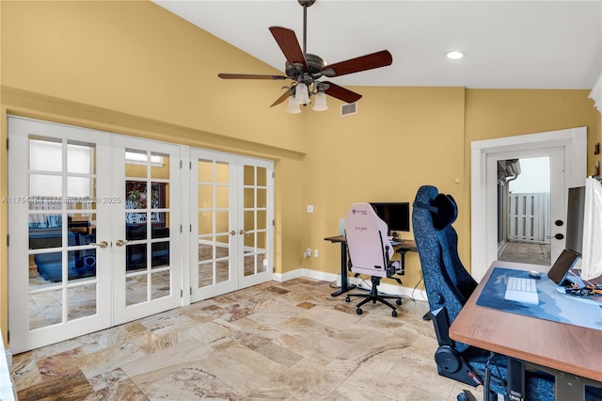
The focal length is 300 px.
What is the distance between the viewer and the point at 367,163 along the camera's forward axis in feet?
15.0

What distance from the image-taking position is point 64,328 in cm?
282

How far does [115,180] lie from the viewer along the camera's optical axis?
3.15 m

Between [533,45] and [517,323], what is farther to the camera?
[533,45]

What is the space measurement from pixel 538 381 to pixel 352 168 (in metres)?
3.70

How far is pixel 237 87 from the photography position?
4.08m

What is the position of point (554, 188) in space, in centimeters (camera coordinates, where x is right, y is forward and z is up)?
(293, 341, 14)

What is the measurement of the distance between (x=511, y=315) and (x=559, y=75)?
289 cm

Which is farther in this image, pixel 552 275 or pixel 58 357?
pixel 58 357

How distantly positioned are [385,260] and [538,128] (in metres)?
2.31

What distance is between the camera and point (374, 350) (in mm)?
2678

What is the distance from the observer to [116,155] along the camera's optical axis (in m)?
3.15

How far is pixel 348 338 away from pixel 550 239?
265 cm

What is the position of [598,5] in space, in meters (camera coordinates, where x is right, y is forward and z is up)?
(1.90, 1.88, 1.25)

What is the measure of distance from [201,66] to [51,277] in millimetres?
2766

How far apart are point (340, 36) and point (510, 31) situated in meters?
1.50

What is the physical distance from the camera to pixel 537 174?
139 inches

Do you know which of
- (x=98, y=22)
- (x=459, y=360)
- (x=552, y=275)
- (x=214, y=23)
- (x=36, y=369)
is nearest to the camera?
(x=459, y=360)

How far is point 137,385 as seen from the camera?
218cm

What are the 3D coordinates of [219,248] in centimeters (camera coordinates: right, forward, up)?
(-114, 414, -68)

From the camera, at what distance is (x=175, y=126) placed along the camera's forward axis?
3443 mm

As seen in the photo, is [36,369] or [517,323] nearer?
[517,323]

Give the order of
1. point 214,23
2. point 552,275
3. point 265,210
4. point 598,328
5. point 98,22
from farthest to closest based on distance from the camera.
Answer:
1. point 265,210
2. point 214,23
3. point 98,22
4. point 552,275
5. point 598,328
